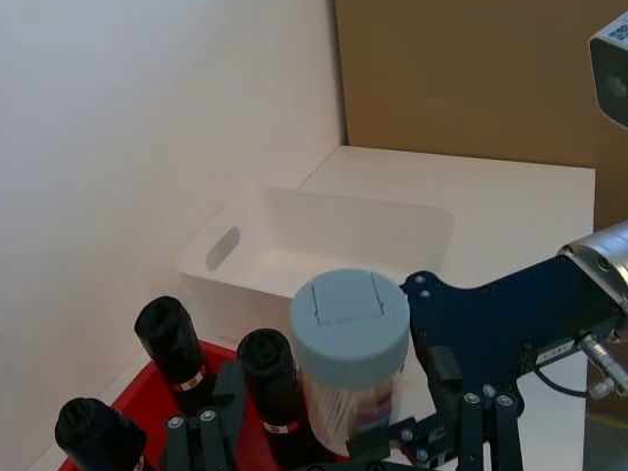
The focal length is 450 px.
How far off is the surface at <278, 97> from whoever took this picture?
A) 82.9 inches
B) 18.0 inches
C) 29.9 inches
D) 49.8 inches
C
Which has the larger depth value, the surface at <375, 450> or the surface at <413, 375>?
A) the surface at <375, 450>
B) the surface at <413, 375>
B
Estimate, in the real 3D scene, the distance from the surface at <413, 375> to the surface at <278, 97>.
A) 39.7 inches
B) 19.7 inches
B
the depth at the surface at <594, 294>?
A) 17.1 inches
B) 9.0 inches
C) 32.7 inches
B
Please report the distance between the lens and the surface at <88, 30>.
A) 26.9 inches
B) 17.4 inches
B
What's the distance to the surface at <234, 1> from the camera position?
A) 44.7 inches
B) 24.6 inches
B
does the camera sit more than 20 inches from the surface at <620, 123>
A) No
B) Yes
A
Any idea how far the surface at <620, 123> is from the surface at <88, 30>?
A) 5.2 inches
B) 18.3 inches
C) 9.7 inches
B
